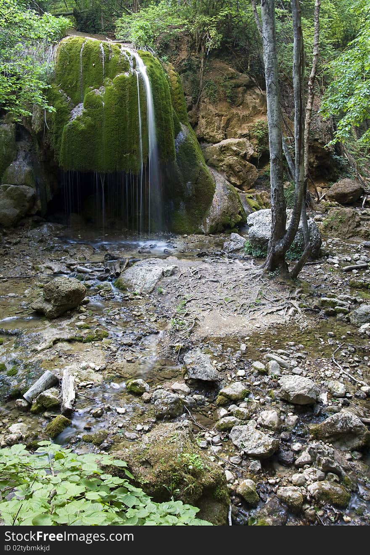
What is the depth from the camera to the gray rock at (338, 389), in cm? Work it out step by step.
Edges: (328, 389), (346, 389)
True size parallel to the image plane ~ 19.5 cm
Apparent size = 346 - 328 = 18 px
Focal length ~ 330 px
Depth = focal length * true size / apparent size = 330 * 19.5 / 18 = 357.5 cm
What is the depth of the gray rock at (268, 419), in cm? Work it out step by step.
Edges: (256, 421), (281, 421)
True size parallel to the image plane ~ 22.6 cm
Apparent size = 281 - 256 = 25 px
Depth = focal length * true size / apparent size = 330 * 22.6 / 25 = 298.3 cm
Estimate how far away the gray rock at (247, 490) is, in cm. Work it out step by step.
Edges: (249, 479), (249, 505)
True size parallel to the image plane ~ 19.0 cm
Apparent size = 505 - 479 = 26 px
Depth = focal length * true size / apparent size = 330 * 19.0 / 26 = 241.2 cm
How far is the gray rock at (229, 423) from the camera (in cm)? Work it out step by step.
Edges: (217, 430), (236, 417)
True size parallel to the image plane ~ 21.7 cm
Apparent size = sqrt((236 - 217)**2 + (430 - 417)**2) = 23 px
Depth = focal length * true size / apparent size = 330 * 21.7 / 23 = 311.3 cm
